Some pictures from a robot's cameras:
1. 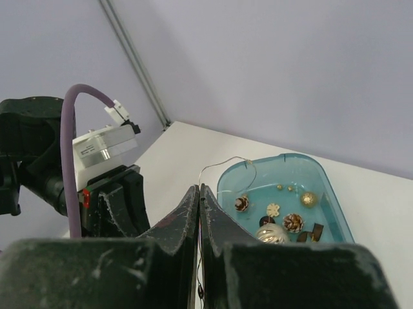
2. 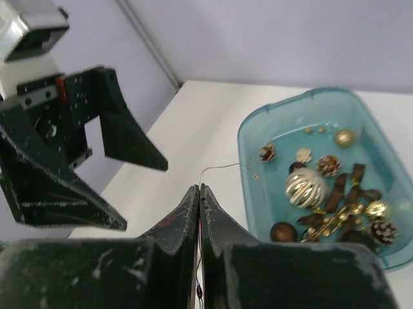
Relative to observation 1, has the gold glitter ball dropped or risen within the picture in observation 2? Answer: risen
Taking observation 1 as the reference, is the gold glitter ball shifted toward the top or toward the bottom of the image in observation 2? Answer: toward the top
